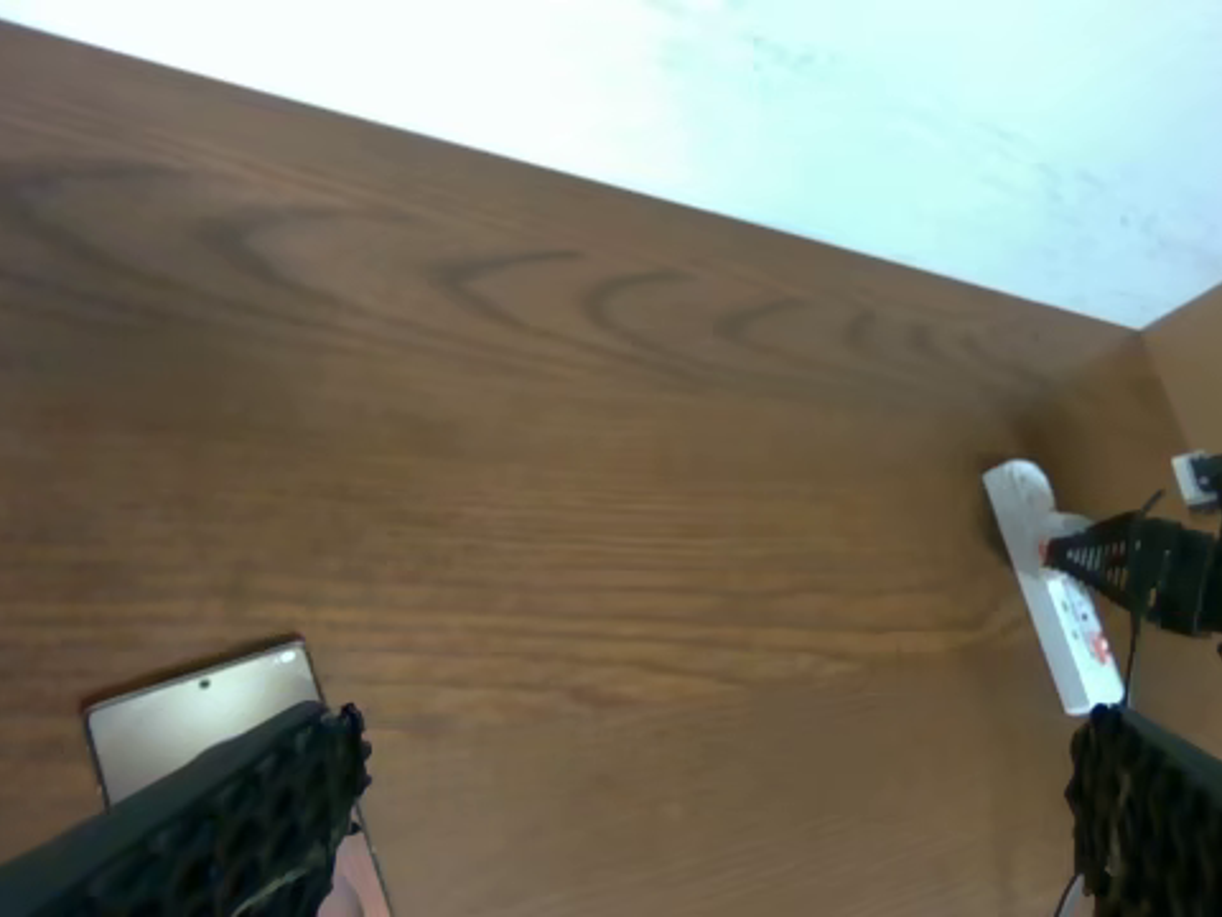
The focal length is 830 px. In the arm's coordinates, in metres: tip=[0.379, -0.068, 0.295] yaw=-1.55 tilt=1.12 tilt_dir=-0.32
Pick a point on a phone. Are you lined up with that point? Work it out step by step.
Phone: at (156, 724)
Where the gripper would land, going straight down: (255, 893)
Gap right in the image ≈ -0.050 m
Gap up in the image ≈ 0.053 m
Image right, in the arm's axes = (cos(yaw), sin(yaw)) = (cos(-1.55), sin(-1.55)) = (0.021, -1.000)
Image up, in the arm's axes = (-sin(yaw), cos(yaw)) = (1.000, 0.021)
Move = gap right × image right + gap up × image up = -0.050 × (0.021, -1.000) + 0.053 × (1.000, 0.021) = (0.052, 0.051) m
Target = tip + move = (0.379, -0.068) + (0.052, 0.051) = (0.431, -0.017) m
Distance to move = √(0.052² + 0.051²) = 0.073 m
Lined up (within 0.02 m)? 0.073 ≥ 0.02, so no
